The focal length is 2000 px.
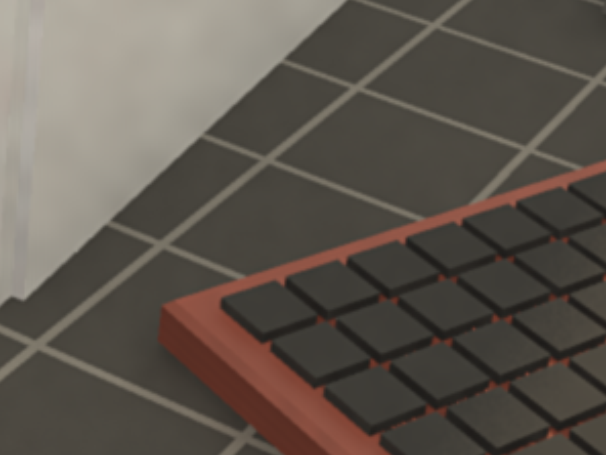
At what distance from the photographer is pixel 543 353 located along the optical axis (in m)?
0.457

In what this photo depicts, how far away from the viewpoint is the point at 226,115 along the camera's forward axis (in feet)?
1.865

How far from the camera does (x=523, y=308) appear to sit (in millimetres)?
476

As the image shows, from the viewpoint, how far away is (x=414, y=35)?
2.062 ft

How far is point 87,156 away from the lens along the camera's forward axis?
19.13 inches

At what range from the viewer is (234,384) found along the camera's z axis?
446mm
